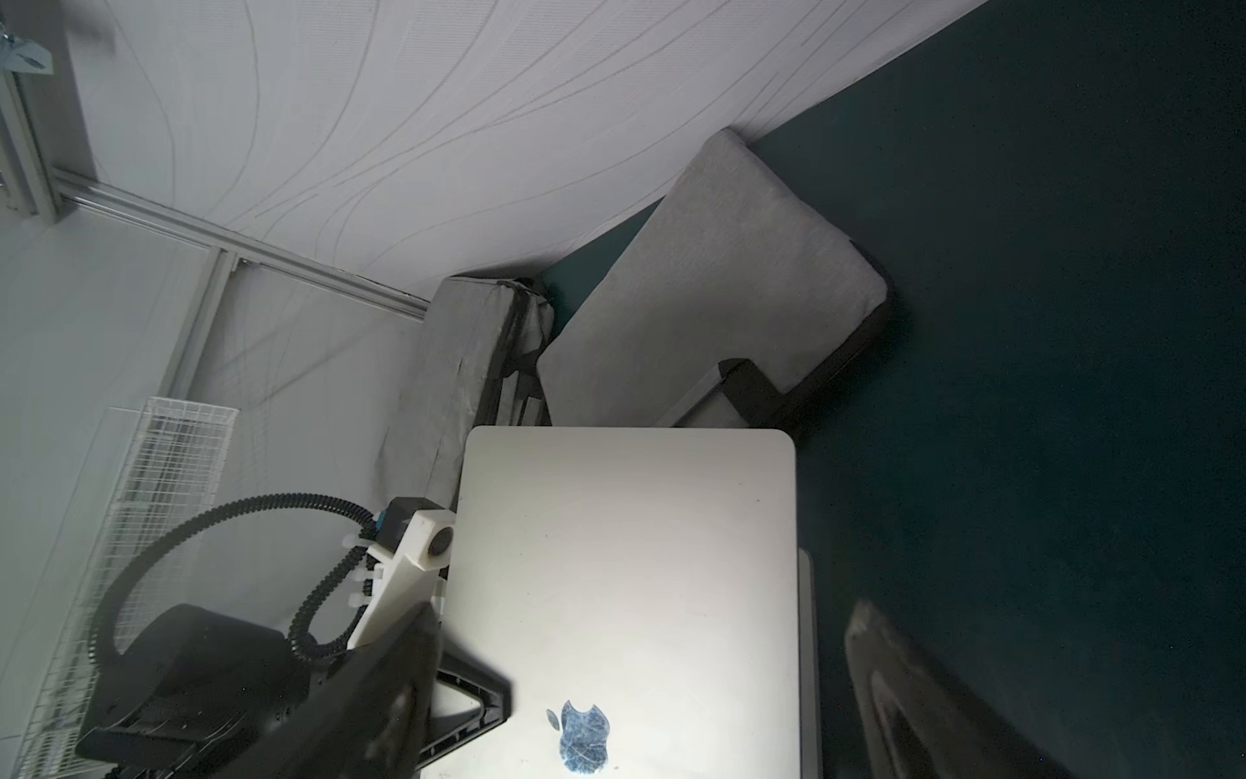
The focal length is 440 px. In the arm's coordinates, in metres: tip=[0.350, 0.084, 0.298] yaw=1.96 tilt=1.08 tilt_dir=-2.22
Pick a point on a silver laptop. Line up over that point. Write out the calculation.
Silver laptop: pixel (628, 574)
Where the gripper would land: (932, 599)
Offset right in the image ≈ -0.097 m
Offset up in the image ≈ 0.012 m
Image right, in the arm's axes = (cos(yaw), sin(yaw)) = (cos(1.96), sin(1.96)) = (-0.379, 0.925)
Image up, in the arm's axes = (-sin(yaw), cos(yaw)) = (-0.925, -0.379)
Move = offset right * image right + offset up * image up = -0.097 * (-0.379, 0.925) + 0.012 * (-0.925, -0.379) = (0.026, -0.094) m
Goal = tip + move = (0.350, 0.084) + (0.026, -0.094) = (0.376, -0.010) m
Distance to move = sqrt(0.026^2 + (-0.094)^2) = 0.098 m
Lined up already (within 0.02 m)? 0.098 >= 0.02, so no
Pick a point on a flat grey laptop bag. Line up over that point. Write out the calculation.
Flat grey laptop bag: pixel (708, 290)
Where the gripper would land: (932, 599)
Offset right in the image ≈ -0.127 m
Offset up in the image ≈ 0.260 m
Image right, in the arm's axes = (cos(yaw), sin(yaw)) = (cos(1.96), sin(1.96)) = (-0.379, 0.925)
Image up, in the arm's axes = (-sin(yaw), cos(yaw)) = (-0.925, -0.379)
Move = offset right * image right + offset up * image up = -0.127 * (-0.379, 0.925) + 0.260 * (-0.925, -0.379) = (-0.192, -0.216) m
Goal = tip + move = (0.350, 0.084) + (-0.192, -0.216) = (0.158, -0.132) m
Distance to move = sqrt((-0.192)^2 + (-0.216)^2) = 0.289 m
Lined up already (within 0.02 m)? 0.289 >= 0.02, so no
